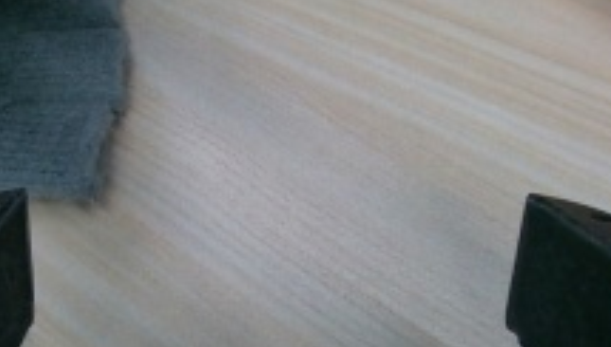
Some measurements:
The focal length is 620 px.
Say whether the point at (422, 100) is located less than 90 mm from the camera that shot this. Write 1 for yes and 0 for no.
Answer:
0
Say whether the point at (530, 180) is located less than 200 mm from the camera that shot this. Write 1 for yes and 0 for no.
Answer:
1
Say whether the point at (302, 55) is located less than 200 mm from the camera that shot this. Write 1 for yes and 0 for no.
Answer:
1
